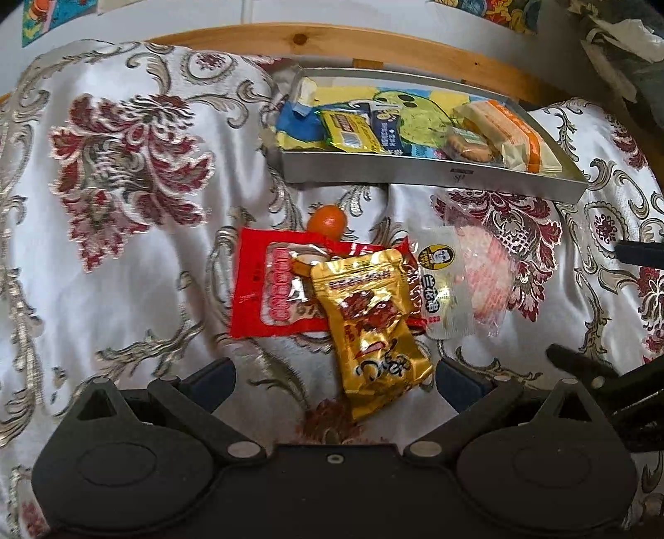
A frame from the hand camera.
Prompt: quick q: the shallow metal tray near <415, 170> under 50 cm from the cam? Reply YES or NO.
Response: YES

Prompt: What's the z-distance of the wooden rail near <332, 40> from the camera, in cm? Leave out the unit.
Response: 35.7

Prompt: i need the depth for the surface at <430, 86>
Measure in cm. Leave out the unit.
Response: 40.9

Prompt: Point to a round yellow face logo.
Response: <438, 257>

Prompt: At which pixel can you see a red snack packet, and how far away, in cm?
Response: <265, 290>, 21.0 cm

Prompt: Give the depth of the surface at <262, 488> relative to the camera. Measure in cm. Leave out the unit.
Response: 4.8

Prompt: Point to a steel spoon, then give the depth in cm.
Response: can't see any steel spoon

